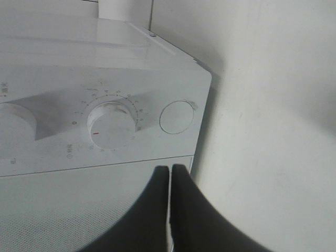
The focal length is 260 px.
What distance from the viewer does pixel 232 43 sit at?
24.2 centimetres

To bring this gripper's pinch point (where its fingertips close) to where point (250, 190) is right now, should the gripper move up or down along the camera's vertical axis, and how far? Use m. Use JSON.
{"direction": "down", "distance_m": 0.031}

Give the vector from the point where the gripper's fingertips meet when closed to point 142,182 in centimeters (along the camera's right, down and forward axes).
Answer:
(-2.7, 3.7, 15.0)

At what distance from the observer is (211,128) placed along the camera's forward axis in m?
0.277

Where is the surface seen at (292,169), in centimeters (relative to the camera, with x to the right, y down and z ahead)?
(8.6, 3.7, 18.1)

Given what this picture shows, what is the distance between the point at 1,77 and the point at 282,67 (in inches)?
7.71

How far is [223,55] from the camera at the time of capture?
256 mm

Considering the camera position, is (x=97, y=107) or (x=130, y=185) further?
(x=130, y=185)

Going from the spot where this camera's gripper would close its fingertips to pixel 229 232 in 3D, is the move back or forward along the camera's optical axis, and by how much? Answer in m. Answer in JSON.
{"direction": "back", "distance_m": 0.051}

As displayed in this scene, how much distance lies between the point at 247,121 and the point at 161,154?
0.298 ft

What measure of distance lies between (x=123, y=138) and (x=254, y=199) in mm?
120

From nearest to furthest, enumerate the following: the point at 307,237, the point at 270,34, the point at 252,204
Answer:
the point at 307,237 → the point at 270,34 → the point at 252,204

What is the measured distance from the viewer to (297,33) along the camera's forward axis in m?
0.176

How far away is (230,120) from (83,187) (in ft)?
0.495

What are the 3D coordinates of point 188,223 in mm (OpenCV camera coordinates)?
(6, 30, 73)

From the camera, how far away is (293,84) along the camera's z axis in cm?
18.0

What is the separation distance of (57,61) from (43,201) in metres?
0.127

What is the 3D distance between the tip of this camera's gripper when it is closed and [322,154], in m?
0.102

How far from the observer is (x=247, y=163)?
8.84 inches

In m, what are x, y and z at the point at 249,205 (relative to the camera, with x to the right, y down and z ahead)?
(0.069, 0.076, 0.223)

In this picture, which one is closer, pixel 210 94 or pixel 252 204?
pixel 252 204

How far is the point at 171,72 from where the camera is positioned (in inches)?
8.92

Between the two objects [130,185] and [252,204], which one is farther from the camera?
[130,185]

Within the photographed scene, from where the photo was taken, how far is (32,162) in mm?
217

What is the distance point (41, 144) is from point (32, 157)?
0.045ft

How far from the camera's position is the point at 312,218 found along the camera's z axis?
16.7 cm

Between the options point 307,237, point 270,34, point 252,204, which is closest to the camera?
point 307,237
